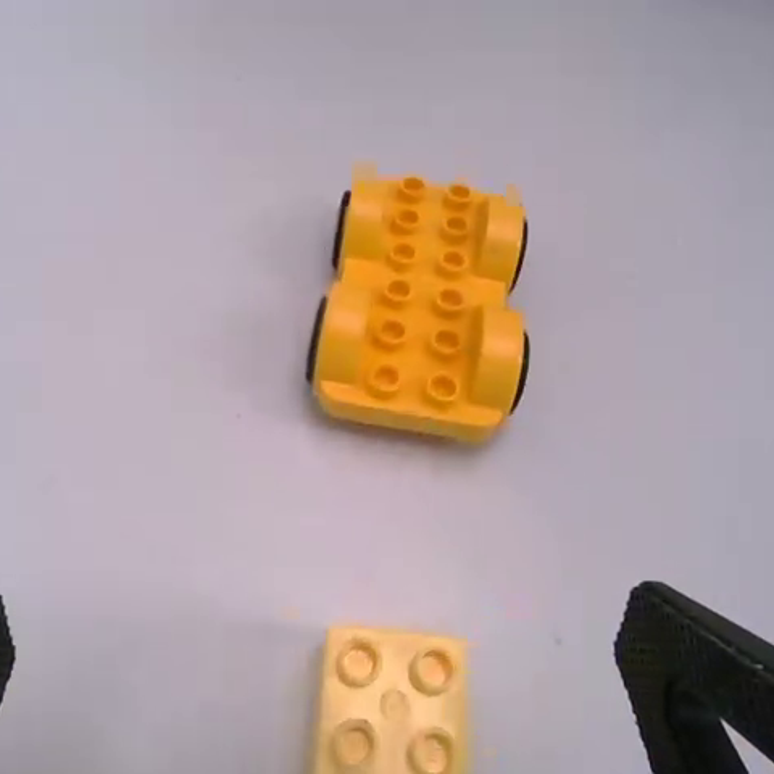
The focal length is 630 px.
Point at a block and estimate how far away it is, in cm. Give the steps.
Position in the image: (394, 702)
Endpoints: (316, 699), (468, 699)
Size in pixels = 468 - 316 = 152 px
Real size ≈ 3.3 cm
Distance from the camera = focal length * real size / size in pixels = 630 * 3.3 / 152 = 13.7 cm
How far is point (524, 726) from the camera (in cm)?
15.2
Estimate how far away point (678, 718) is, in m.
0.082
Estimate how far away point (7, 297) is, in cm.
21.5
